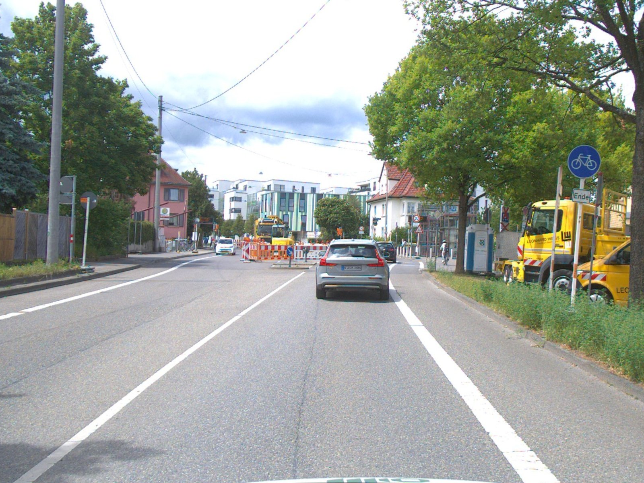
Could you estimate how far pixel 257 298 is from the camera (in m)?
16.4

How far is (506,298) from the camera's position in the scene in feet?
40.7

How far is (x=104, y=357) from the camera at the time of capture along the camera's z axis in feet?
27.5

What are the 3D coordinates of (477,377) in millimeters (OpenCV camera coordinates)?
(1747, 1456, 7249)

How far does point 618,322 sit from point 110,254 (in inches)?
1268

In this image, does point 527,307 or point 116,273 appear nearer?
point 527,307

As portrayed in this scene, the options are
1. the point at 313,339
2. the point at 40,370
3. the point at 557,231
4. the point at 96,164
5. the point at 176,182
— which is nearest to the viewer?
the point at 40,370

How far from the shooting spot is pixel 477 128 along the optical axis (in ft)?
83.6

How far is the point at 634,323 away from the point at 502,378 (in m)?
2.15

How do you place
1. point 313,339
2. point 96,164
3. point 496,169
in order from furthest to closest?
point 96,164 > point 496,169 > point 313,339

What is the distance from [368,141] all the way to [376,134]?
0.55 meters

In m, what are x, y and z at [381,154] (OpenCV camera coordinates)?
(2.69, -3.72, 29.14)

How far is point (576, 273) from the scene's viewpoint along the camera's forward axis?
48.1ft

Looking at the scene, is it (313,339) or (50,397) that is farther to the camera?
(313,339)

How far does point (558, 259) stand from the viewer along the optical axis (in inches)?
574

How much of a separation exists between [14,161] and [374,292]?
18259 mm

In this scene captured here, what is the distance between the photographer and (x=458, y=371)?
7.51 meters

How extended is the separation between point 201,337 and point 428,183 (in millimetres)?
23348

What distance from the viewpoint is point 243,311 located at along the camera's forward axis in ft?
43.9

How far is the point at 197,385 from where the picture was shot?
674 cm

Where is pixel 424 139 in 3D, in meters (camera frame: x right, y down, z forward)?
(4.05, -3.83, 25.52)

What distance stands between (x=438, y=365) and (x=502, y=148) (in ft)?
68.8
